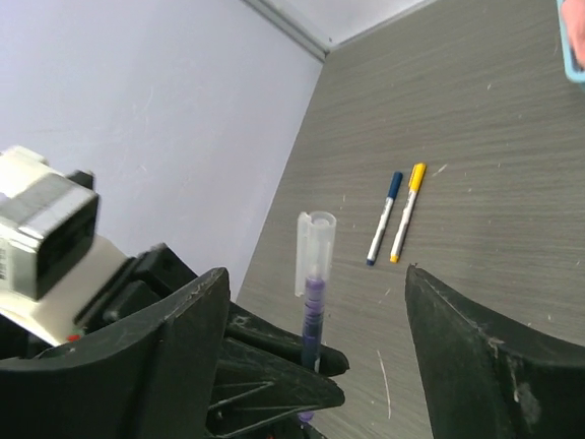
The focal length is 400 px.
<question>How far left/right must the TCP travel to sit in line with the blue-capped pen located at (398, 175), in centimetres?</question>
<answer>11.5 right</answer>
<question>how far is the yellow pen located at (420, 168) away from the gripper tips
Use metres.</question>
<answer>0.427</answer>
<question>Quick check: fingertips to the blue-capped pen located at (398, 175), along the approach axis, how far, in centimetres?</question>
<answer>34.2</answer>
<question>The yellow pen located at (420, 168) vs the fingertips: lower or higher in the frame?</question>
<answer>higher</answer>
